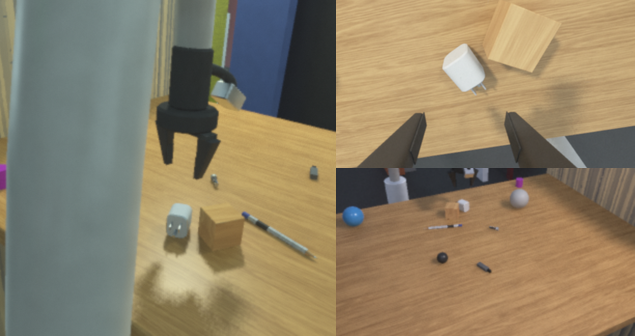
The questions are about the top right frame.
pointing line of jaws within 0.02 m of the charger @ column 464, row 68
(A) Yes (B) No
(A)

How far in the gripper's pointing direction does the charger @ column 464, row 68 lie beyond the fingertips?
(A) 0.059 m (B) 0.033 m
(A)

